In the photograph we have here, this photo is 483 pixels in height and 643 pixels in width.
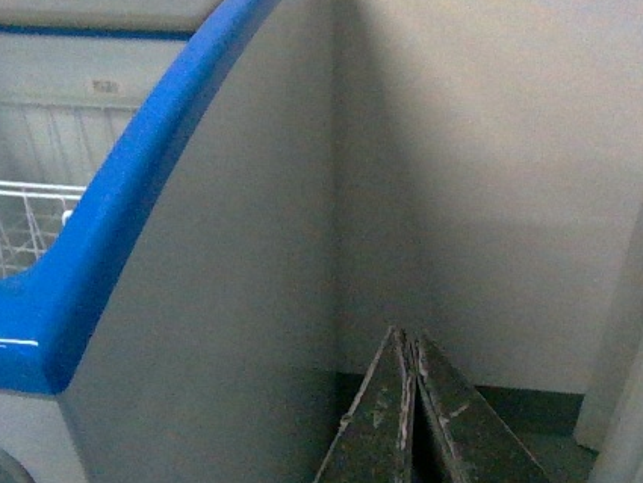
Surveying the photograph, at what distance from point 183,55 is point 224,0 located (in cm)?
9.7

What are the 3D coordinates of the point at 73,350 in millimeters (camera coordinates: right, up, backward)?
(-94, -41, -235)

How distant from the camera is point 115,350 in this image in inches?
10.51

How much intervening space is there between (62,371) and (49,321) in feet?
0.063

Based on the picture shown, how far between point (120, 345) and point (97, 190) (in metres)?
0.070

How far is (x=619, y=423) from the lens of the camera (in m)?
0.750

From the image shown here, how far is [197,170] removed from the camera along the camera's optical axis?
337 mm

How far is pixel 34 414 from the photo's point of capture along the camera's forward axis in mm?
240

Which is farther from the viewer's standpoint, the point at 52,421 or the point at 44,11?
the point at 44,11

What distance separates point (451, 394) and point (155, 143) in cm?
24.3

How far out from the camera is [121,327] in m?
0.270

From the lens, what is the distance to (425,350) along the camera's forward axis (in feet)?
0.298

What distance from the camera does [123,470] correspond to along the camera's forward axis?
0.288 m

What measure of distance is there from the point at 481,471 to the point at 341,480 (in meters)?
0.016

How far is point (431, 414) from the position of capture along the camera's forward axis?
0.079m

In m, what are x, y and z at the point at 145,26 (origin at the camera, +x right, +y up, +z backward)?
(-0.124, 0.152, -0.425)

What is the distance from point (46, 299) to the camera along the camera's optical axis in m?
0.236

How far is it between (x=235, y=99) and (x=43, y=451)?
0.230 meters

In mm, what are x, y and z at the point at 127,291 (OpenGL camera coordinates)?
(-85, -22, -271)
